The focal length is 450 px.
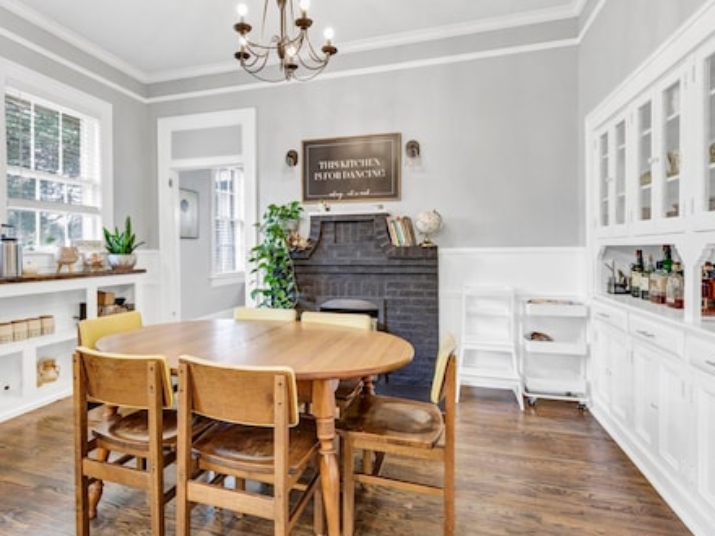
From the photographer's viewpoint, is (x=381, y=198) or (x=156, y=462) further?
(x=381, y=198)

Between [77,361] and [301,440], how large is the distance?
928 mm

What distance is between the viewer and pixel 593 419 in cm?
336

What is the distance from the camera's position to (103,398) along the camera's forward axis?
1.67 m

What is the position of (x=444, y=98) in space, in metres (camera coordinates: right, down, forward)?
(0.75, -1.52, 4.10)

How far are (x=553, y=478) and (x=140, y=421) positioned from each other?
2.08m

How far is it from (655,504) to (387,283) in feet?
7.73

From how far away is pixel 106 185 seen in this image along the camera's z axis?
425 cm

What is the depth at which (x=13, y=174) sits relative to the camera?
336 cm

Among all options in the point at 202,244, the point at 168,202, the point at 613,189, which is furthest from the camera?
the point at 202,244

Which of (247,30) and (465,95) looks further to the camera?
(465,95)

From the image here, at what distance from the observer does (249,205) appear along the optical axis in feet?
14.9

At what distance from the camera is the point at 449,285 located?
4.14 m

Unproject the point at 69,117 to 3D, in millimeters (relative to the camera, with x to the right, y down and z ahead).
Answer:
(-2713, -1412, 3923)

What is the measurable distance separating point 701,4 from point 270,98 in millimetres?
3411

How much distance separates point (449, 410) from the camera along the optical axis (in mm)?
1801

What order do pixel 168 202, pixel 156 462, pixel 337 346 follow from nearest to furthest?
pixel 156 462
pixel 337 346
pixel 168 202

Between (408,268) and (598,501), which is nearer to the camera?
(598,501)

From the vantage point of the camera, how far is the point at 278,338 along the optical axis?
2.20 meters

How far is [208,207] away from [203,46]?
2616 mm

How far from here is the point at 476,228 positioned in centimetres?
409

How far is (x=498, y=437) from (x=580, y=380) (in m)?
1.06

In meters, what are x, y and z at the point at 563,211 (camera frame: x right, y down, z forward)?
(1.68, -0.47, 3.94)
